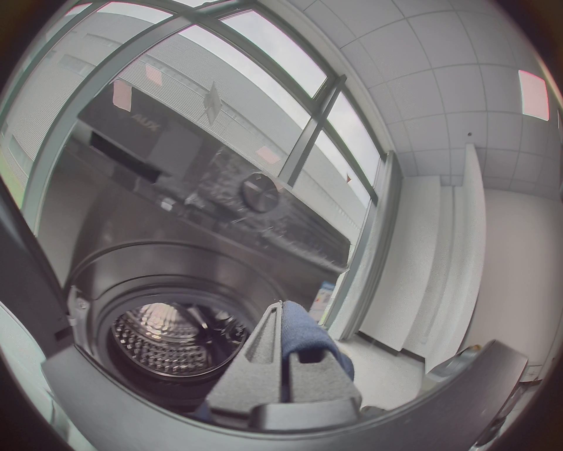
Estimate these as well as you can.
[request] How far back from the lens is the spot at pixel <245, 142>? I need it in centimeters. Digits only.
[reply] 103.7
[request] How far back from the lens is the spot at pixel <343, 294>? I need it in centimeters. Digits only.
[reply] 176.1
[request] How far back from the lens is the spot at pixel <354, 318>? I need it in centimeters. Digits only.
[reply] 159.8
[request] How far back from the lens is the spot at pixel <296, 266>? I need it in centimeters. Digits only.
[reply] 28.2
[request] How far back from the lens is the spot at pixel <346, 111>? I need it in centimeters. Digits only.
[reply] 154.1
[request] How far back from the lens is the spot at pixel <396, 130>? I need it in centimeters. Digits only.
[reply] 164.5
